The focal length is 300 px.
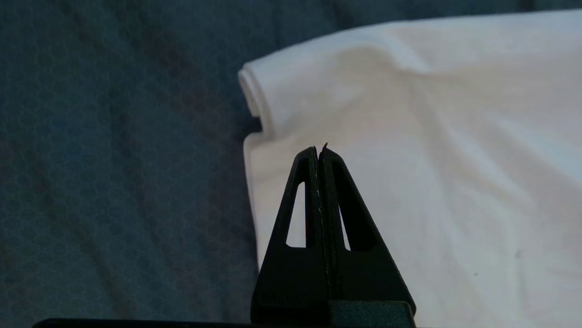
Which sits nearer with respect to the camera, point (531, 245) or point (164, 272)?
point (164, 272)

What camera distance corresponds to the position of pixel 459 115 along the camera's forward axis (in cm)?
17.9

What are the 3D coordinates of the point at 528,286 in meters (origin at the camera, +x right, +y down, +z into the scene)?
(0.167, 0.083, 0.206)

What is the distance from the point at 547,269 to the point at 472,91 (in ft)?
0.460

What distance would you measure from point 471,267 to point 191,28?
8.85 inches

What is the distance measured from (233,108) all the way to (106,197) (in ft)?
0.267

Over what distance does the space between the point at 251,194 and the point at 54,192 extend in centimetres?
10.0

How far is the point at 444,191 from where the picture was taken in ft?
0.600

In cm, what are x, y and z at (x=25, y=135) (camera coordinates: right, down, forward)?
(-13.2, -1.6, 14.5)

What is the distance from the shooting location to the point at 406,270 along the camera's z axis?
188 mm

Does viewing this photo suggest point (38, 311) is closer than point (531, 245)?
Yes

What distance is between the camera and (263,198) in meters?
0.167

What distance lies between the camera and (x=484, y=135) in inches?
7.19

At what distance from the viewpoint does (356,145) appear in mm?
173

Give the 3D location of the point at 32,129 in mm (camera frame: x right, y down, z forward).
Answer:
(-129, -19, 146)

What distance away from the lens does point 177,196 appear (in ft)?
0.523

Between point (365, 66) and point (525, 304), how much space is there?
20.5cm

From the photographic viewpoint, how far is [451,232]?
188 millimetres

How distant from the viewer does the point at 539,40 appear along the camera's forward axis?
0.168m

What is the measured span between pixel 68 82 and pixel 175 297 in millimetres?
126
